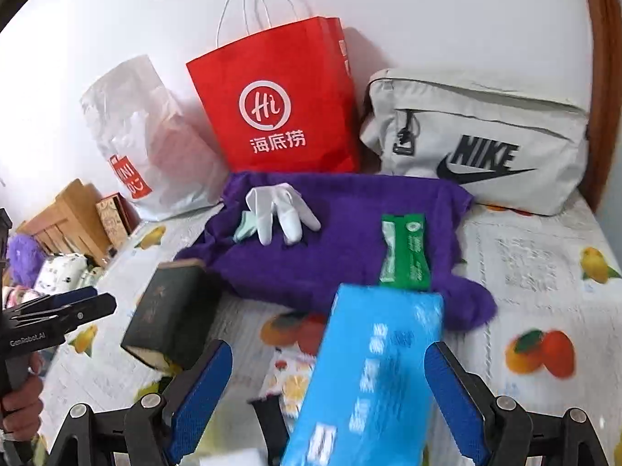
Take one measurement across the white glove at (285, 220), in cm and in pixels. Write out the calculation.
Physical size ≈ 7.9 cm
Endpoints: (273, 185), (294, 243)
Apparent size = √((294 − 273)² + (243 − 185)²) = 62 px
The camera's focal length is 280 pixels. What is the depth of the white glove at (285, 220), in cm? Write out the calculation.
Distance = focal length × physical size ÷ apparent size = 280 × 7.9 ÷ 62 = 35.7 cm
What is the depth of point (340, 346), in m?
0.199
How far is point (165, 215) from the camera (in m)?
0.491
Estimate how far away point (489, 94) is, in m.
0.273
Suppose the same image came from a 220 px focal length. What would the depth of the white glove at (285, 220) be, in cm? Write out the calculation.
Distance = focal length × physical size ÷ apparent size = 220 × 7.9 ÷ 62 = 28.0 cm
